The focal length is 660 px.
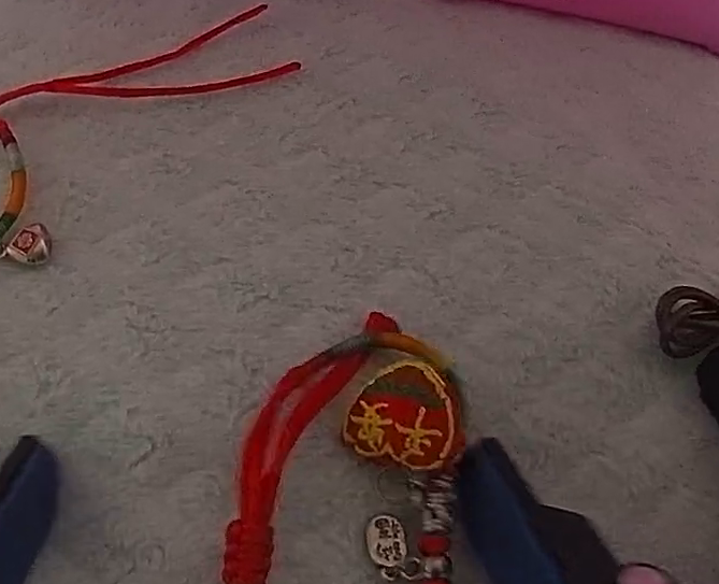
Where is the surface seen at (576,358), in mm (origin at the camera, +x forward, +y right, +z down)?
(133, 46, 14)

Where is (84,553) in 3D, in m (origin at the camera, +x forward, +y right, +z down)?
(0.098, -0.045, 0.045)

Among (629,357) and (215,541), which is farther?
(629,357)

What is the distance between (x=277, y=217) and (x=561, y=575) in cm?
9.3

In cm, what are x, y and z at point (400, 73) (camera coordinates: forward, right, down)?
(17.2, 1.2, -5.9)

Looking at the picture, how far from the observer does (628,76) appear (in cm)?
19.3

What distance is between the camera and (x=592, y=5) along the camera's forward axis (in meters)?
0.199

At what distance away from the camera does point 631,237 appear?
0.155 m

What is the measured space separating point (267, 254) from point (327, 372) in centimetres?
3.0

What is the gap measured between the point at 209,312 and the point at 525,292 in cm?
6.7

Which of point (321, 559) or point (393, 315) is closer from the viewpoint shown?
point (321, 559)

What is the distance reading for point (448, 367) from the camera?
0.418 feet

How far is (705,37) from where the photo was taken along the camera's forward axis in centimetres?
20.8

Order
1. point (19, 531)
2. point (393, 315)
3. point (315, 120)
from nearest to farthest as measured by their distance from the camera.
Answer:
point (19, 531), point (393, 315), point (315, 120)

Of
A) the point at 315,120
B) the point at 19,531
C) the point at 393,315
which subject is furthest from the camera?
the point at 315,120

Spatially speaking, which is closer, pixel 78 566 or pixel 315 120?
pixel 78 566

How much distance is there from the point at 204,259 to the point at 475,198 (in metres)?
0.064

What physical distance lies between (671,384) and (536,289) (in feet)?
0.123

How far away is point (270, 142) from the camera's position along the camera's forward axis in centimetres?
15.2

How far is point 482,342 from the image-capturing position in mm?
132

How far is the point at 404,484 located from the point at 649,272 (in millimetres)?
81

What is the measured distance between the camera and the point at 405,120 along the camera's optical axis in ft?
0.534

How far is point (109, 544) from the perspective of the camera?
10.0cm
